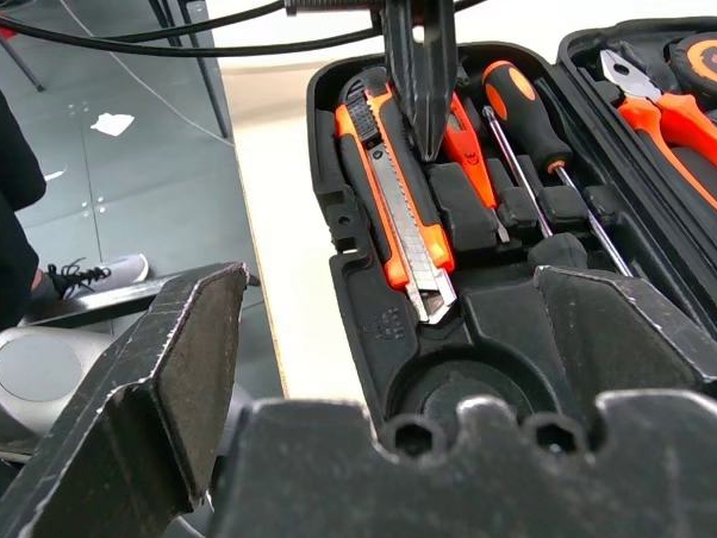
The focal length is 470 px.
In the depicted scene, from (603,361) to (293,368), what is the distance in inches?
5.35

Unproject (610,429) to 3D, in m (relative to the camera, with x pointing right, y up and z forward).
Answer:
(0.026, -0.017, 0.049)

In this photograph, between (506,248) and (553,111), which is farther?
(553,111)

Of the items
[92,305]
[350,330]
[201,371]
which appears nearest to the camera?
[201,371]

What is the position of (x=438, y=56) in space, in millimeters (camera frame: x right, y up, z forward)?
(37, 97, 213)

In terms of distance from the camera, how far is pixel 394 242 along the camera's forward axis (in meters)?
0.206

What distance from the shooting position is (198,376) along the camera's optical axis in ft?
0.232

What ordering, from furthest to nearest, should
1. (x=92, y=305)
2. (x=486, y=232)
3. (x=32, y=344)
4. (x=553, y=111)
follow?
(x=92, y=305) → (x=32, y=344) → (x=553, y=111) → (x=486, y=232)

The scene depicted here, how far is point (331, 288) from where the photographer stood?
0.215 metres

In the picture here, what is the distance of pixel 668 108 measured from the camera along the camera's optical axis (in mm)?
243

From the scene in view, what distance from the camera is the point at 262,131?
283 mm

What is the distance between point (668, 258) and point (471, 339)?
0.094 metres

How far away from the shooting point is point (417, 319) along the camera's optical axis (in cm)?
18.6

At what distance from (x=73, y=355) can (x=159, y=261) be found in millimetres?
774

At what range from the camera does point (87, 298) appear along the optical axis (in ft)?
3.085

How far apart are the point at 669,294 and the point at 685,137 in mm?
103

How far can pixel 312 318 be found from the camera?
0.206 m

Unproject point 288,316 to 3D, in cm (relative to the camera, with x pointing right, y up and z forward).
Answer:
(-3.1, -2.1, 20.8)

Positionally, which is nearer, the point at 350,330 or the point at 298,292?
the point at 350,330

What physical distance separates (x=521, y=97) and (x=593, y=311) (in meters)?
0.206

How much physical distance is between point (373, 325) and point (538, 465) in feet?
0.445

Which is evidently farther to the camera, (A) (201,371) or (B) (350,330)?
(B) (350,330)

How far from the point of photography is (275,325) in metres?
0.206
